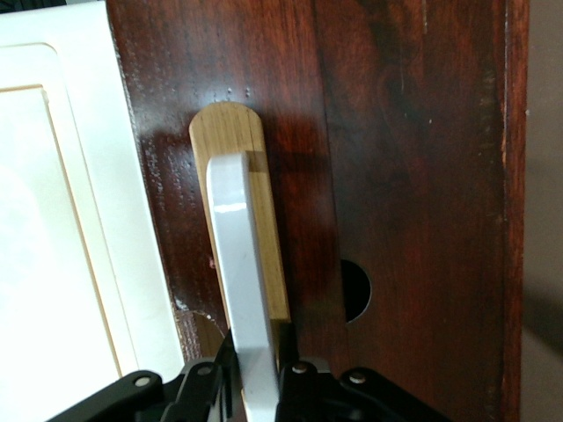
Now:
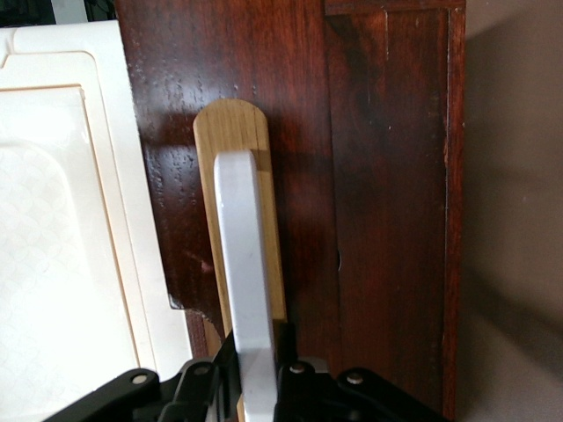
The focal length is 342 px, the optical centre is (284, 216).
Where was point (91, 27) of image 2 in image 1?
[52, 14]
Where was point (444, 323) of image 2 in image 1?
[504, 362]
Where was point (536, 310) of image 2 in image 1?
out of view
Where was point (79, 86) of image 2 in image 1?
[41, 87]
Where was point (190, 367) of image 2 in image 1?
on the gripper
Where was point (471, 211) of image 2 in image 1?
[541, 224]
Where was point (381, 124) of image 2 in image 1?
[419, 117]
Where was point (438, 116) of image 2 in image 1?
[494, 103]
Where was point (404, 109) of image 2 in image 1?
[448, 96]
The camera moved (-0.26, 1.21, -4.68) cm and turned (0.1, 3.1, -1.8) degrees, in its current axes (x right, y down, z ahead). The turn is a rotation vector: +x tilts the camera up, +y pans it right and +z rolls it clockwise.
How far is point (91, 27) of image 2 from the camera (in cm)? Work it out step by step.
Match in image 1: (52, 14)
Lens distortion: small
Corrected for the turn = (52, 14) rotated by (-0.1, -3.1, 1.8) degrees = (31, -1)
Parallax in x = 31 - 91 = -60 px
Pixels from centre = 31 - 284 = -253 px
Depth = (focal length * move right - pixels from centre * move ahead) / parallax = (342 * (-0.26) - (-253) * (-4.68)) / (-60) = (-88.92 - 1184.04) / (-60) = -1272.96 / (-60) = 21.2 cm
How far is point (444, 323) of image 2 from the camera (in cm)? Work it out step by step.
Match in image 1: (504, 362)
Lens distortion: small
Corrected for the turn = (504, 362) rotated by (-0.1, -3.1, 1.8) degrees = (474, 364)
Parallax in y = 364 - 323 = 41 px
Pixels from centre = 364 - 216 = 148 px
Depth = (focal length * move down - pixels from centre * move ahead) / parallax = (342 * 1.21 - 148 * (-4.68)) / 41 = (413.82 - (-692.64)) / 41 = 1106.46 / 41 = 27.0 cm
